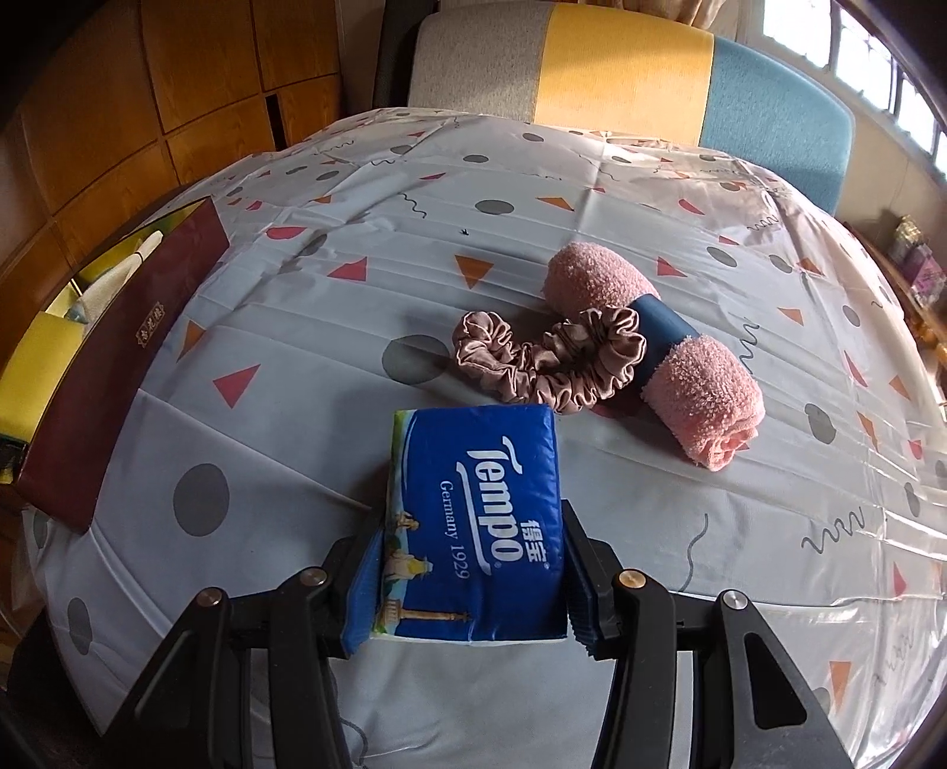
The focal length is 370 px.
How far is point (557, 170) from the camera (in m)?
0.354
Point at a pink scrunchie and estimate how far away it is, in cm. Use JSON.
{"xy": [583, 361], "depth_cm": 14.2}
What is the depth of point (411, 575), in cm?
8.9
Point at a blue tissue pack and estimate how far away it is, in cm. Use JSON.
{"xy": [474, 548], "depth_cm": 9.1}
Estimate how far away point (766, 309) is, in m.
0.201
